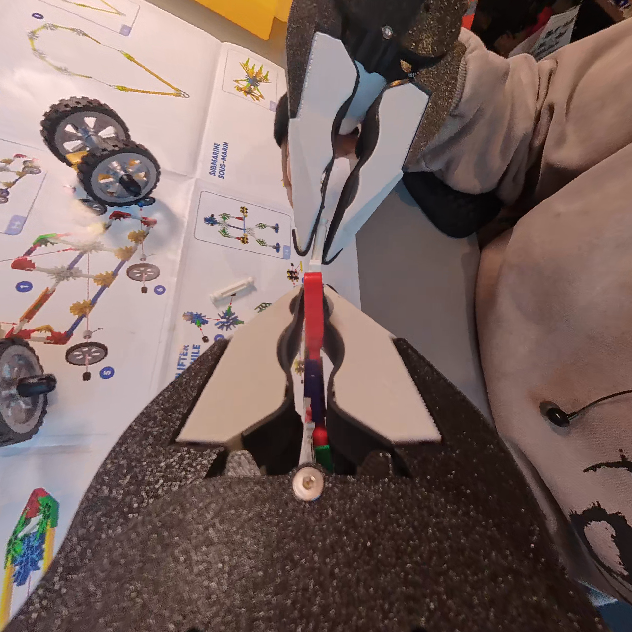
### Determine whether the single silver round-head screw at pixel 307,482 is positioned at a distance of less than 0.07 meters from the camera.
yes

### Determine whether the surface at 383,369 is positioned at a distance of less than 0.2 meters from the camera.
yes

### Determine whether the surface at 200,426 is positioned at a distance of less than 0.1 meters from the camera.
yes

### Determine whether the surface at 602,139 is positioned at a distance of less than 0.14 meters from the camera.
no

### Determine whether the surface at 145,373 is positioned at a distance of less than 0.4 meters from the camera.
yes

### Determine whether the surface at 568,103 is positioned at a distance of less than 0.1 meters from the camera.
no

